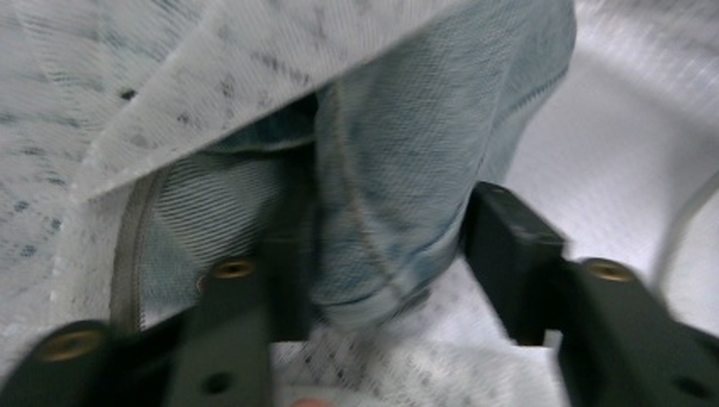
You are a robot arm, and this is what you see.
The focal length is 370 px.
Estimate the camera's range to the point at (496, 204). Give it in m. Roughly 0.087 m from the viewpoint.
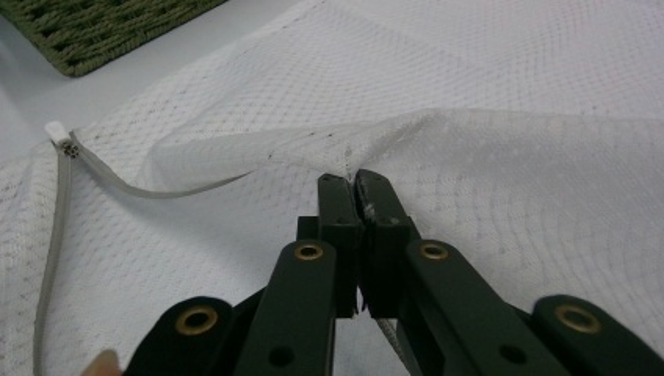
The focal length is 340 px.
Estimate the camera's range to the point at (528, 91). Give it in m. Roughly 0.211 m from the viewpoint.
